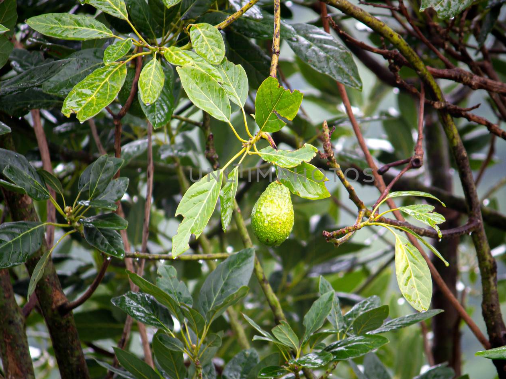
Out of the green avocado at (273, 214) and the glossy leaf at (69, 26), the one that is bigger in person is the glossy leaf.
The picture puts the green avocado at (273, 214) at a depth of 100.1 centimetres.
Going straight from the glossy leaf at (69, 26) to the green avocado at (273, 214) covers 44.0 centimetres.
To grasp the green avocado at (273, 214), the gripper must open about 6.0 centimetres.
